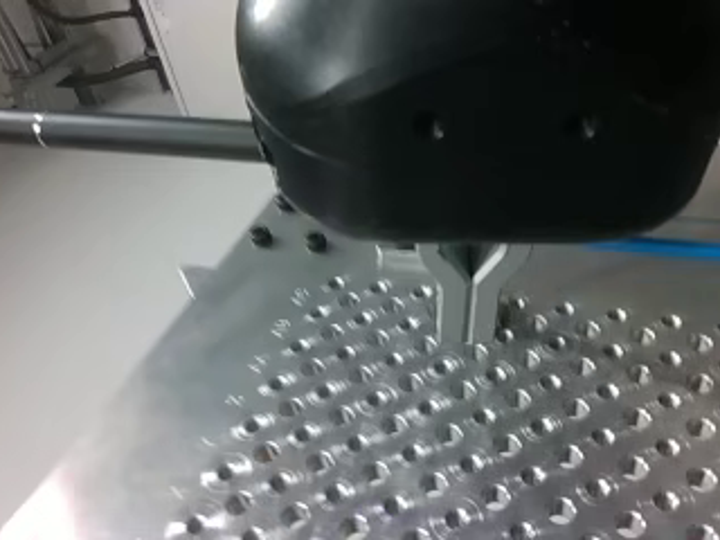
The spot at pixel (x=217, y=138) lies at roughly 0.502 m from the camera.
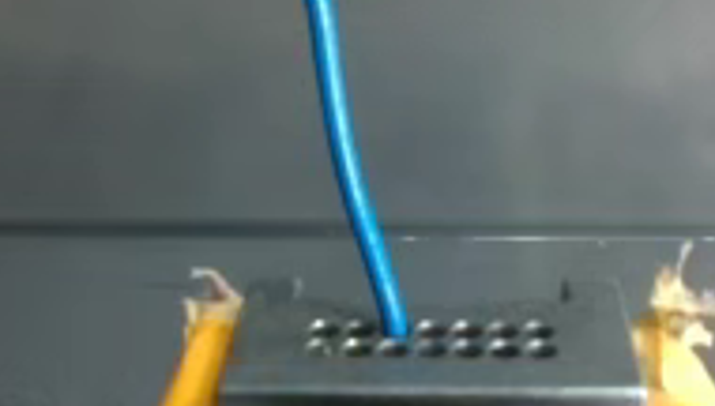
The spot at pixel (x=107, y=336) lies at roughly 0.290 m from the camera.
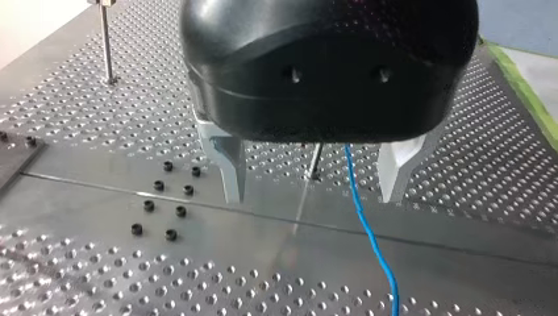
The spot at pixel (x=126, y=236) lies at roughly 0.352 m from the camera.
